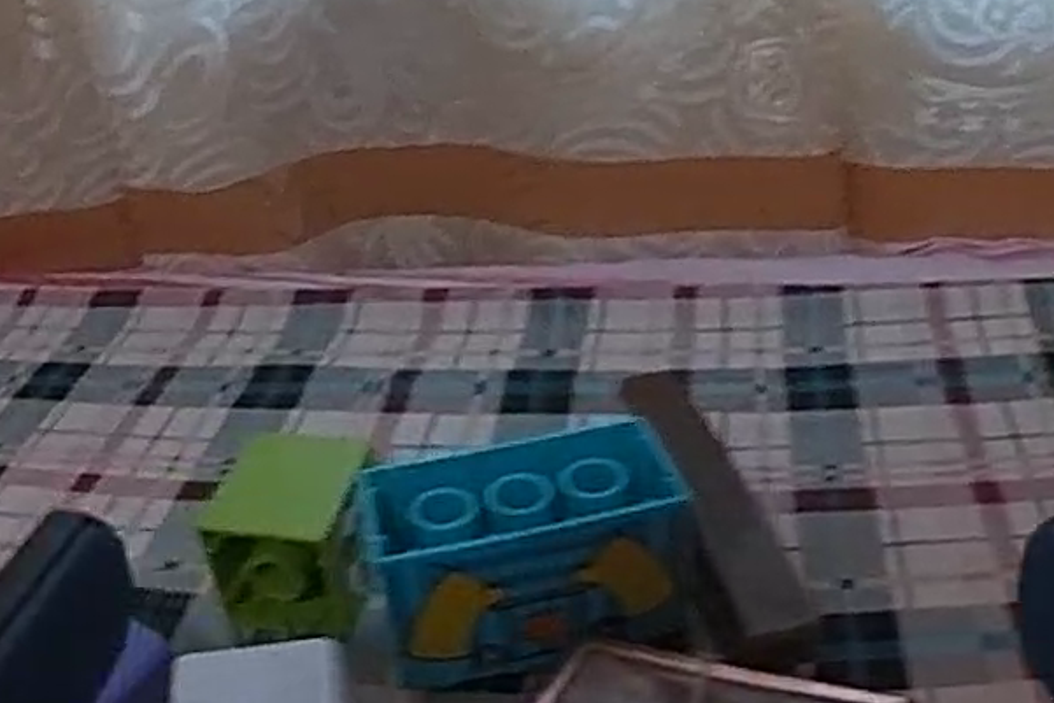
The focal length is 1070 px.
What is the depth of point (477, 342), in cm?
34.8
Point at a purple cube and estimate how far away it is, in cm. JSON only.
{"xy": [148, 689], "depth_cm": 19.6}
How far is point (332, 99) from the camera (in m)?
0.408
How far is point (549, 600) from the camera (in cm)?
20.7
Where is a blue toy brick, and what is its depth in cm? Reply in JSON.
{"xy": [509, 554], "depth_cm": 20.0}
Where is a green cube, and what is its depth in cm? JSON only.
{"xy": [274, 523], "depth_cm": 22.1}
